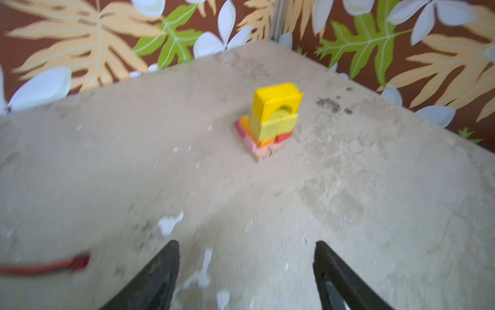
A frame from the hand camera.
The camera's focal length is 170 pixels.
What forward advance puts the fingertips level with the yellow arch block @ (277, 101), in cm? Digits only.

15.3

in gripper frame, up/down to the yellow arch block @ (277, 101), in cm?

up 4.5

What is the lateral distance, with direction, from the gripper tips to the yellow arch block @ (277, 101), in cm?

right 4.0

